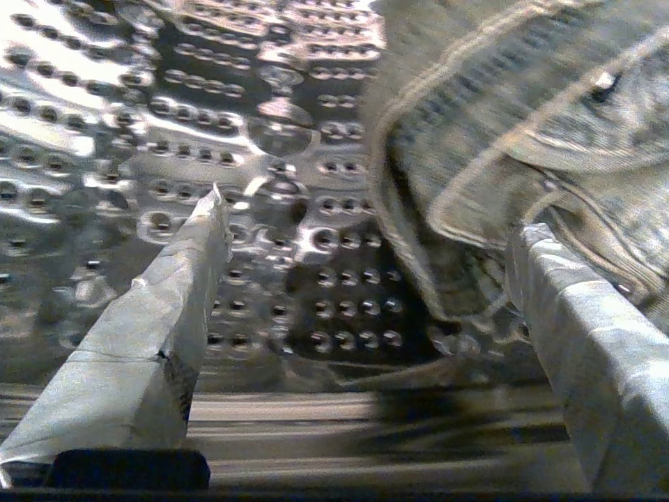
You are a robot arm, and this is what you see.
closest between the drum at (90, 140) and pixel (619, 230) = pixel (619, 230)
pixel (288, 185) to the drum at (90, 140) straight line (centimetres) = 10.3
sensor-to-pixel (38, 278) distance (centimetres) = 19.0
